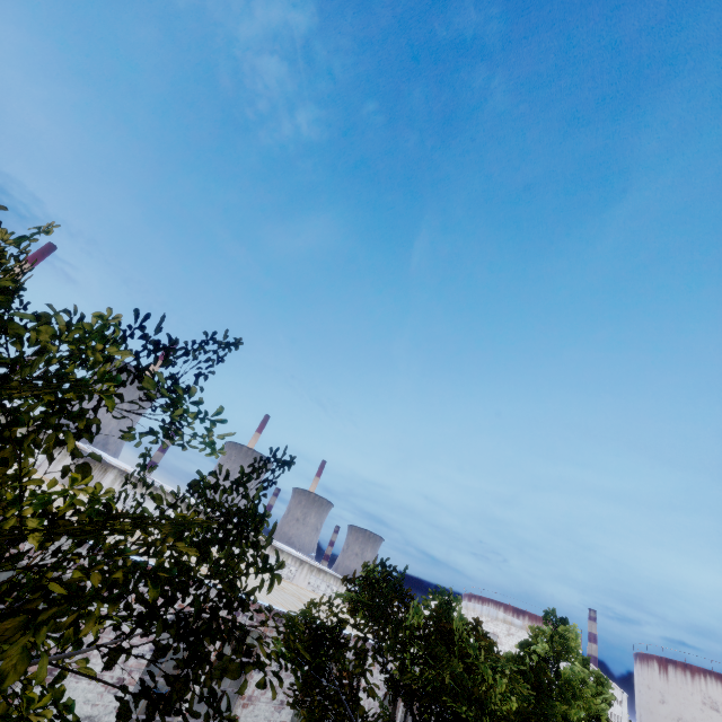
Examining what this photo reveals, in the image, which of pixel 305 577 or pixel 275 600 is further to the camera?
pixel 305 577

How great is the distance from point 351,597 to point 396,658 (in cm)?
262

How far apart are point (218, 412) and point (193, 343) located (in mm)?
1523

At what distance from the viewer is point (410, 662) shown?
9398 mm

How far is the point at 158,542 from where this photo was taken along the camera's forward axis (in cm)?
297

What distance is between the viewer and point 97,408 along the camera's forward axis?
4.06m

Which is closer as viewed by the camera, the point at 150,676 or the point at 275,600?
the point at 150,676

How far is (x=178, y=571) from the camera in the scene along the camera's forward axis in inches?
161

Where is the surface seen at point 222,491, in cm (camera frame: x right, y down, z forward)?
(-196, 185, 512)

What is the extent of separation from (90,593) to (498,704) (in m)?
11.4

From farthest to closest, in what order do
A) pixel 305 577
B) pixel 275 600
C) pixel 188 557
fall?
pixel 305 577 → pixel 275 600 → pixel 188 557

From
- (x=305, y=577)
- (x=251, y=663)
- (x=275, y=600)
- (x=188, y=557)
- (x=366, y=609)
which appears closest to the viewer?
(x=251, y=663)

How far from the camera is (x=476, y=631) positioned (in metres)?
9.60

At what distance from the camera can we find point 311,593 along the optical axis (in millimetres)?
20172

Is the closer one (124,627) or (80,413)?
(80,413)

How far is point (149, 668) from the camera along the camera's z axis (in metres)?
17.8

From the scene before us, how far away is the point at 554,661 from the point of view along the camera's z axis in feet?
70.5

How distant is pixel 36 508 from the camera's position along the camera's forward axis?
2354 mm

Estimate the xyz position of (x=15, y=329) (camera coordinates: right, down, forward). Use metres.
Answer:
(-3.88, -0.35, 4.05)

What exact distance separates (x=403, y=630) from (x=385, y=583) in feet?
8.28

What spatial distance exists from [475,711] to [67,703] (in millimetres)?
8903

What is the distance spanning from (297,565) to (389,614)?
3491 cm

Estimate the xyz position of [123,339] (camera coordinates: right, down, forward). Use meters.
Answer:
(-2.96, -0.27, 4.49)
